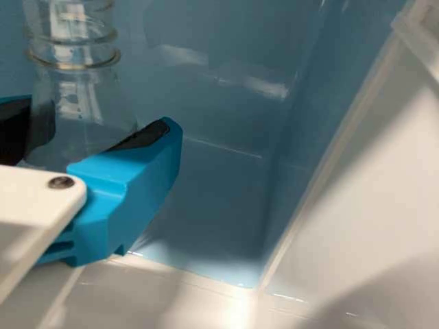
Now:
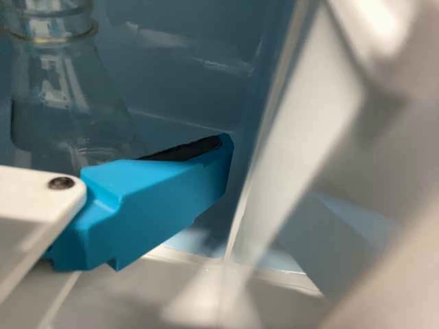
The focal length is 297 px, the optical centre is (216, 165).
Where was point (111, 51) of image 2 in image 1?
[141, 67]
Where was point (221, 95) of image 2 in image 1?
[248, 115]
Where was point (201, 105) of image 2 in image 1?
[227, 123]
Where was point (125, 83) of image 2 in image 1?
[152, 99]
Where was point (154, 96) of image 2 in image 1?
[180, 113]
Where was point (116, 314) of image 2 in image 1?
out of view
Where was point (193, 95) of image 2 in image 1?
[220, 114]
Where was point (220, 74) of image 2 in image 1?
[249, 94]
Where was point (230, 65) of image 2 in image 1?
[260, 86]
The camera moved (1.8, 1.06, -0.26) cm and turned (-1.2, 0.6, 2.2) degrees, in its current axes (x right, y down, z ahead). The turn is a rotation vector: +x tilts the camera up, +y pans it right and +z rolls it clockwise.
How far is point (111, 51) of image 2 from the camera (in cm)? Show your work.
Same point in image 1: (141, 67)
Lens distortion: small
Without the rotation = (141, 67) rotated by (1.2, -0.6, -2.2) degrees = (133, 63)
Disparity in x = 133 - 111 = 22 px
Pixels from centre = 133 - 216 = -83 px
Depth = (focal length * move right - pixels from centre * move ahead) / disparity = (297 * 1.8 - (-83) * (-0.26)) / 22 = (534.6 - 21.58) / 22 = 513.02 / 22 = 23.3 cm
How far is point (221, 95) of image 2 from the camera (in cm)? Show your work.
Same point in image 1: (248, 115)
Lens distortion: small
Without the rotation = (248, 115) rotated by (1.2, -0.6, -2.2) degrees = (243, 107)
Disparity in x = 243 - 221 = 22 px
Pixels from centre = 243 - 216 = 27 px
Depth = (focal length * move right - pixels from centre * move ahead) / disparity = (297 * 1.8 - 27 * (-0.26)) / 22 = (534.6 - (-7.02)) / 22 = 541.62 / 22 = 24.6 cm
